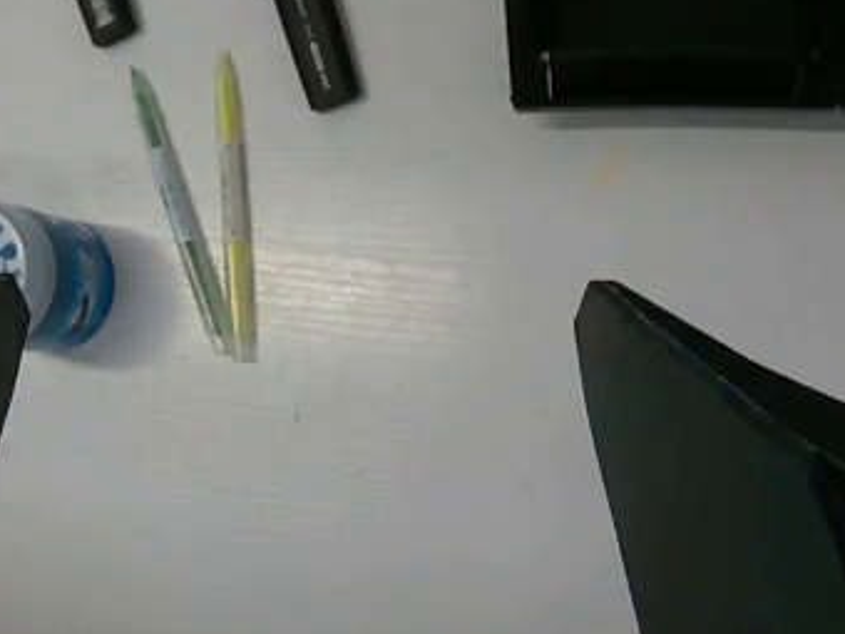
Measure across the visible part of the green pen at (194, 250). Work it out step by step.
Actual span ≈ 14.6 cm
Edge pixels: (134, 70), (229, 355)
Apparent span = √((229 - 134)² + (355 - 70)²) = 300 px
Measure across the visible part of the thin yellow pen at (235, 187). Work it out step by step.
Actual span ≈ 14.2 cm
Edge pixels: (229, 55), (243, 361)
Apparent span = √((243 - 229)² + (361 - 55)²) = 306 px
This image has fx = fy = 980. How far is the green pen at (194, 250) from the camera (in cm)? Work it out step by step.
Distance from the camera = focal length × actual span / apparent span = 980 × 14.6 / 300 = 47.7 cm
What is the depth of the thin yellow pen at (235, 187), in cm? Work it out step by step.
Distance from the camera = focal length × actual span / apparent span = 980 × 14.2 / 306 = 45.5 cm
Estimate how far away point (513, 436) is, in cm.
39.7
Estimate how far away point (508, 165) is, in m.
0.417
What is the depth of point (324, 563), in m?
0.409
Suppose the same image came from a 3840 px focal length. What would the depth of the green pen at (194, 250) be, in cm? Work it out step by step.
Distance from the camera = focal length × actual span / apparent span = 3840 × 14.6 / 300 = 186.9 cm
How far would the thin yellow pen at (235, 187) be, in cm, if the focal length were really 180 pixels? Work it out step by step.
Distance from the camera = focal length × actual span / apparent span = 180 × 14.2 / 306 = 8.4 cm
